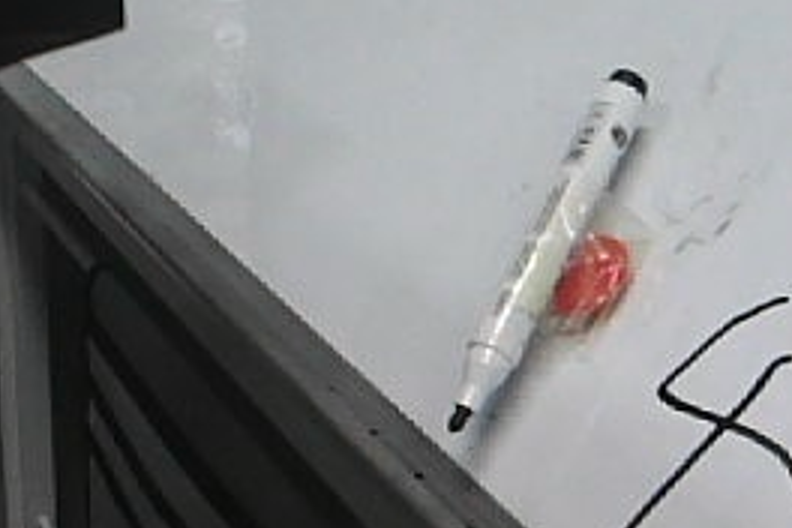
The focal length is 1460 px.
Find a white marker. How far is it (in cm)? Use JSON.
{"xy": [610, 124], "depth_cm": 45.6}
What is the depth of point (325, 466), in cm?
47.5
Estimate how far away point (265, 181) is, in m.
0.594
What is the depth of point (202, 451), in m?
0.675
